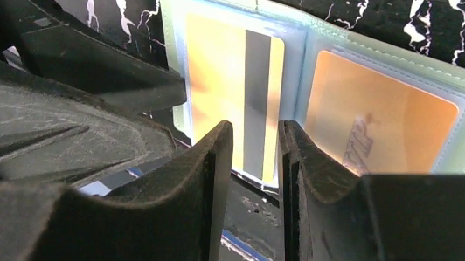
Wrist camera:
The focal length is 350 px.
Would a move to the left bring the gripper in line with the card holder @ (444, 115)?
No.

